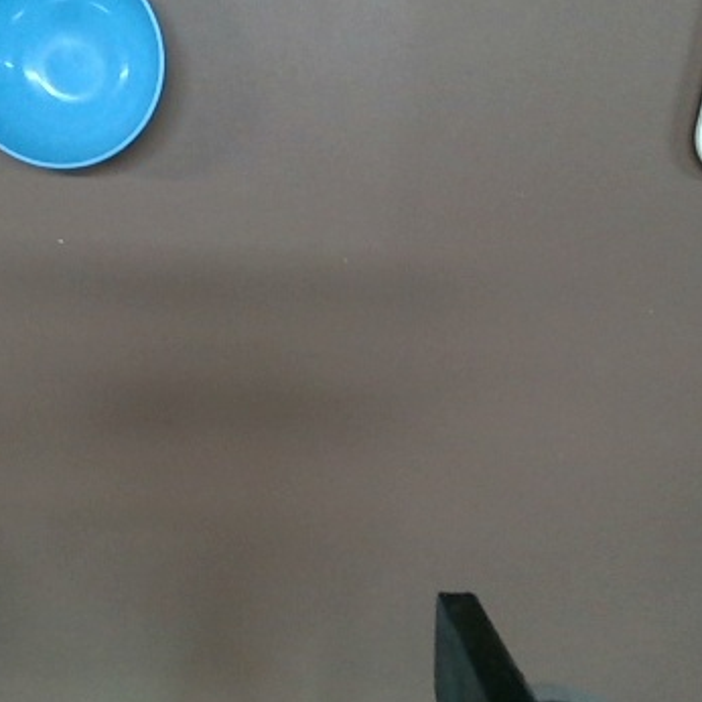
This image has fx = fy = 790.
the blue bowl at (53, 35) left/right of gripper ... Left.
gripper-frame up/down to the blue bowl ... 21.3 centimeters up.
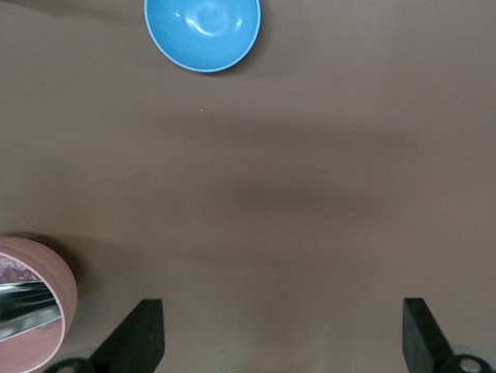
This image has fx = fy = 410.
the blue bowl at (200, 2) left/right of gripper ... Left.
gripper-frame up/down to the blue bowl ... 21.7 centimeters up.
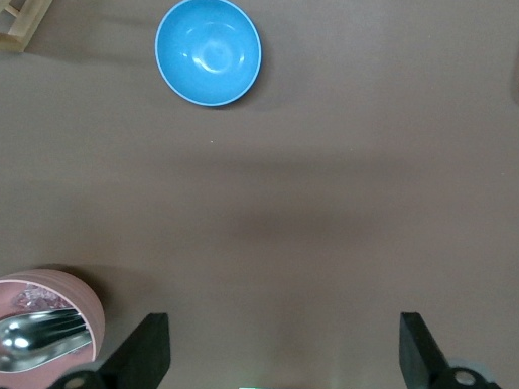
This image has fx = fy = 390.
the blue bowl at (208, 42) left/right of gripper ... Left.
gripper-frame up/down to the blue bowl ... 20.6 centimeters up.
